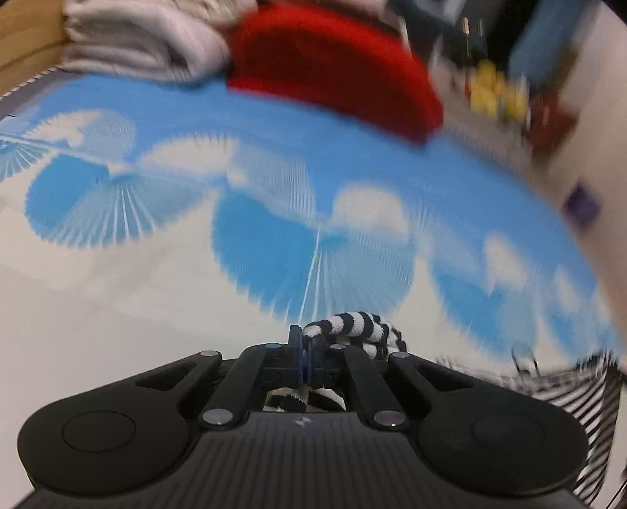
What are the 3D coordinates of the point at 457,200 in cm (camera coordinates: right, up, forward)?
(37.0, 14.5, 62.2)

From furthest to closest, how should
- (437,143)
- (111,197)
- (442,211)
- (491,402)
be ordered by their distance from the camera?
(437,143) > (442,211) > (111,197) > (491,402)

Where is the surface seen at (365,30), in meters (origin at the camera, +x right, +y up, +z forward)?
(0.161, 0.601, 0.576)

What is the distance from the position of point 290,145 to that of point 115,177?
1.040 feet

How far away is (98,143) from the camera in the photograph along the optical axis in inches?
14.19

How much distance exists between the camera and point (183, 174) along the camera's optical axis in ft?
1.220

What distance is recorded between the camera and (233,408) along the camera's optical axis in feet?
0.203

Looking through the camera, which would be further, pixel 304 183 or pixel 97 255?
pixel 304 183

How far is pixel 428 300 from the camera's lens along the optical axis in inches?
14.31

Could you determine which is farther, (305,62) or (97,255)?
(305,62)

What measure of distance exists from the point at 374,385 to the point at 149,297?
0.235m

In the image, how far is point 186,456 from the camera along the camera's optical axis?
0.045 metres

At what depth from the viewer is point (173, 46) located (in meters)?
0.506

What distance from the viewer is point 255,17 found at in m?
0.537

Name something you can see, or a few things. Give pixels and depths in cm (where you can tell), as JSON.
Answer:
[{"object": "blue-and-white bedspread", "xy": [274, 187], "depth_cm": 41.4}, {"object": "black-and-white striped garment", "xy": [354, 327]}, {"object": "red folded blanket", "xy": [332, 66], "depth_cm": 57.9}]

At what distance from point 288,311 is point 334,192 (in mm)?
241

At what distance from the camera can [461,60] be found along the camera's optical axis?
1501 mm

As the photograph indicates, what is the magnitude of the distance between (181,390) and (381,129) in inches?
31.26
